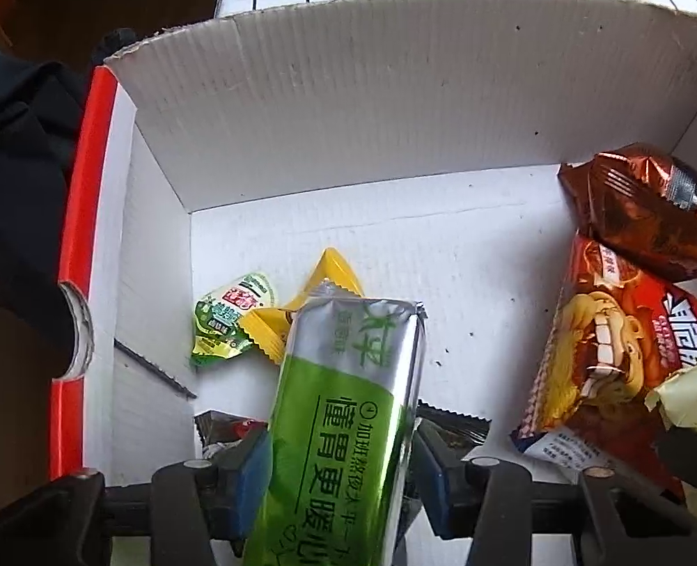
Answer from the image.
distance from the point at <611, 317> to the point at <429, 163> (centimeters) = 12.1
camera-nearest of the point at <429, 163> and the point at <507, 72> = point at <507, 72>
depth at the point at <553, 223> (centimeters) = 24.7
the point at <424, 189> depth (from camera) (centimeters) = 25.9
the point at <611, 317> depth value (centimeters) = 17.2
